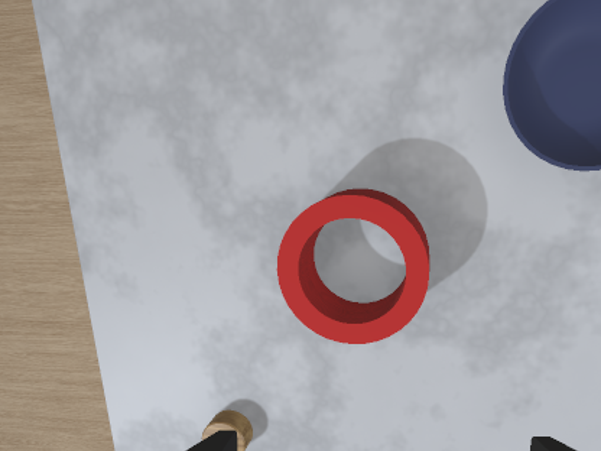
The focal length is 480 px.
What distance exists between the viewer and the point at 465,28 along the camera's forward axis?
332 millimetres

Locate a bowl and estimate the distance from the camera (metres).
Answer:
[600, 72], 0.310 metres

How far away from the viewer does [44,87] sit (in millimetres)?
1364

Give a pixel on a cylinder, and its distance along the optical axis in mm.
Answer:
(231, 422), 412 mm

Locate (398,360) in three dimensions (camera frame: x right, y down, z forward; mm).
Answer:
(81, 112, 382)

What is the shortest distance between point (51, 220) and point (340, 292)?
1272 mm

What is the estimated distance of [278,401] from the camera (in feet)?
1.369

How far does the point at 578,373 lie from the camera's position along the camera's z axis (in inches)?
13.61

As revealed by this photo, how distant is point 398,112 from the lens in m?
0.352

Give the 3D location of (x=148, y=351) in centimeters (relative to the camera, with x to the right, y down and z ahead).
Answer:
(-13.7, 11.6, 44.3)

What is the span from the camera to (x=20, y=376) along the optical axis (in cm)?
156.4

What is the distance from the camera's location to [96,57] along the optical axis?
0.407 meters

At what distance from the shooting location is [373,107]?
0.356m

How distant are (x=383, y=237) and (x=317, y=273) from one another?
2.40 inches
